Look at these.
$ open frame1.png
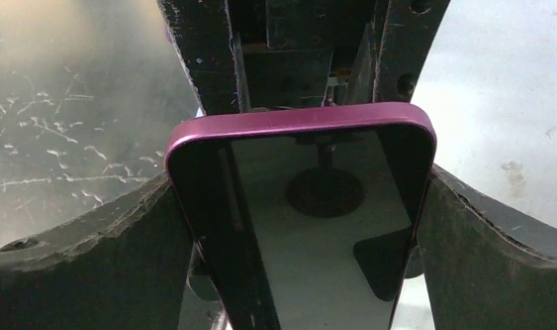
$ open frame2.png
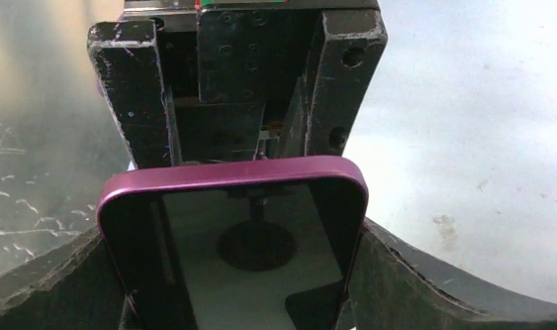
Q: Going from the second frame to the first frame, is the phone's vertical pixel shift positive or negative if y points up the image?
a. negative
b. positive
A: b
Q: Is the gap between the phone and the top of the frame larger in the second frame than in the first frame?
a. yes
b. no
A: a
